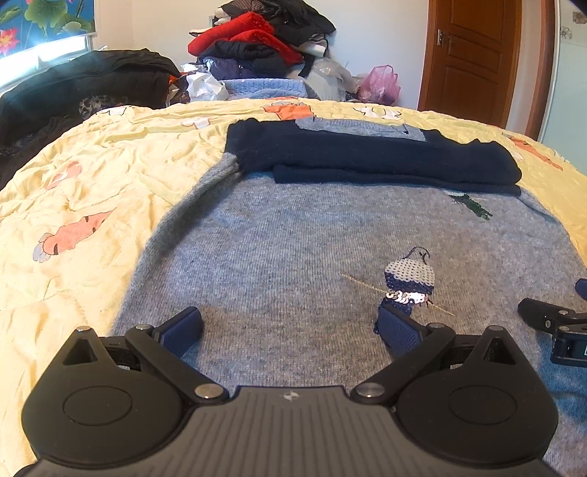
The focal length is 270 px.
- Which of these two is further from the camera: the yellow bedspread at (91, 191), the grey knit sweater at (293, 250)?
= yellow bedspread
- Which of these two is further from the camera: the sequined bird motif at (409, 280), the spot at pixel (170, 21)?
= spot at pixel (170, 21)
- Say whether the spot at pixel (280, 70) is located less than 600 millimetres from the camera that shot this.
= no
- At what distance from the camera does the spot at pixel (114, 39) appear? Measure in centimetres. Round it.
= 157
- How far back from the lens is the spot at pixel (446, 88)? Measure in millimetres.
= 1723
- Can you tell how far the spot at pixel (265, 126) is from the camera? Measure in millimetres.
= 365
